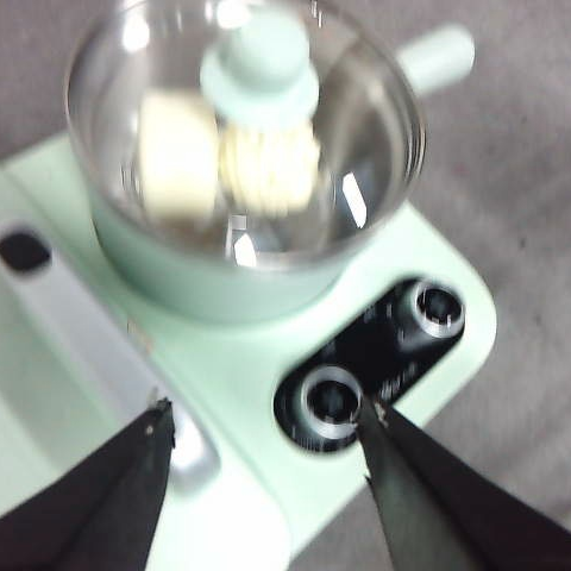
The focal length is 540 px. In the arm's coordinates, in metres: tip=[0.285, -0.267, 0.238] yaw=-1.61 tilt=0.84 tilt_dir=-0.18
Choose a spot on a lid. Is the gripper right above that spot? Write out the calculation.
Lid: pixel (201, 133)
Where the gripper would land: (229, 485)
Gap right in the image ≈ -0.022 m
Gap up in the image ≈ 0.148 m
Image right, in the arm's axes = (cos(yaw), sin(yaw)) = (cos(-1.61), sin(-1.61)) = (-0.039, -0.999)
Image up, in the arm's axes = (-sin(yaw), cos(yaw)) = (0.999, -0.039)
Move = gap right · image right + gap up · image up = -0.022 · (-0.039, -0.999) + 0.148 · (0.999, -0.039) = (0.149, 0.016) m
New position = tip + move = (0.285, -0.267) + (0.149, 0.016) = (0.434, -0.251) m
Length of the move = √(0.149² + 0.016²) = 0.150 m
Lined up (within 0.02 m)? 0.150 ≥ 0.02, so no
